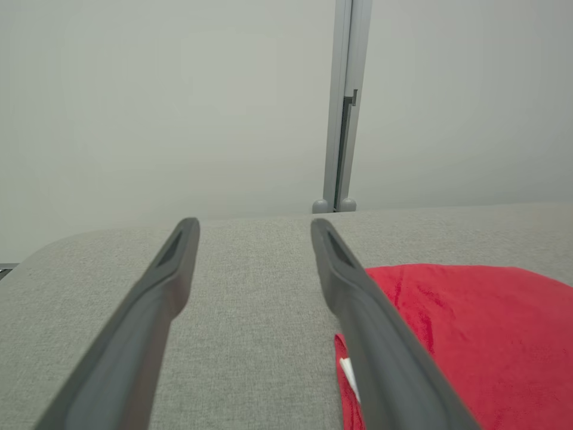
### Judging from the image, how far is the spot at x=212, y=115 from the spot at x=330, y=80 in centimeters? Roughly is fine.
27 cm

### Seen from the camera, which is farther off, the spot at x=542, y=232 or the spot at x=212, y=115?
The spot at x=212, y=115

### Estimate the distance between the camera and the spot at x=439, y=65. In centimeters, please. Roughly is fine.
62 cm

### Which one is less deep in the scene, the spot at x=549, y=136 or the spot at x=293, y=353?
The spot at x=293, y=353

